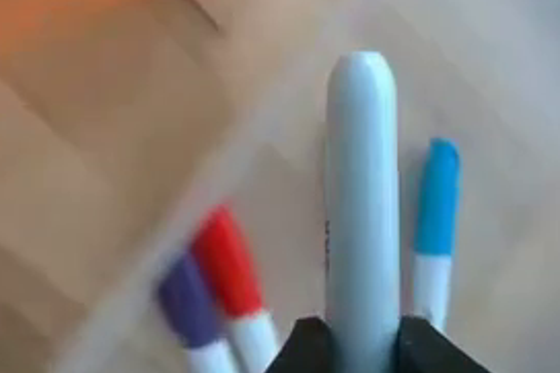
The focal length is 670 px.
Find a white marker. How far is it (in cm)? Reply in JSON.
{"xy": [363, 268], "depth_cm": 10.0}
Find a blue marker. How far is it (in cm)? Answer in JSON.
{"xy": [441, 182], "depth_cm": 22.5}
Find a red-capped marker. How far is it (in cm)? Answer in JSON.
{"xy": [221, 252], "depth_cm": 20.0}
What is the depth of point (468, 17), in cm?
23.3
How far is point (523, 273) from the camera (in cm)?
25.2
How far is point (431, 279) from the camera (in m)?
0.222
